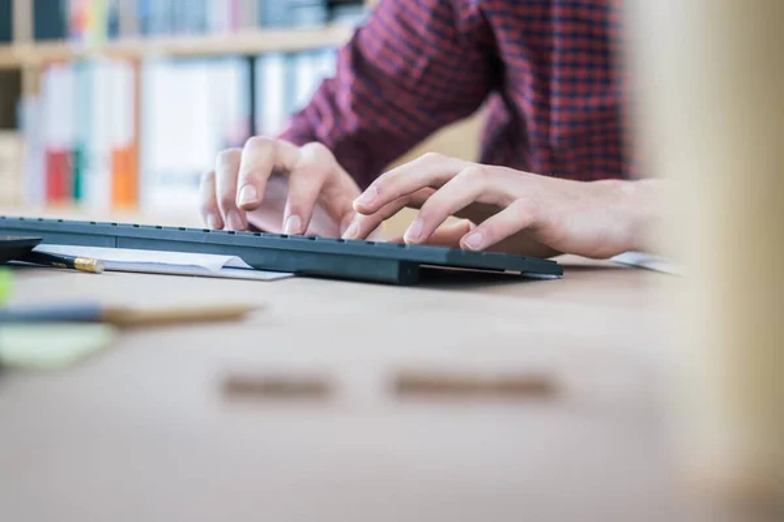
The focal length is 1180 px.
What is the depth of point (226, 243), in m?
0.720
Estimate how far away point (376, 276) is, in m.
0.664
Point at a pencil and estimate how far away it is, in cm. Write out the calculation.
Pixel: (64, 261)
Edge pixels: (22, 256), (102, 266)
Span in pixels = √((102 - 22)² + (266 - 256)²) = 81 px
Real span ≈ 4.7 cm
Distance from the camera = focal length × real span / span in pixels = 1180 × 4.7 / 81 = 68.5 cm
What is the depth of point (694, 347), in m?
0.389
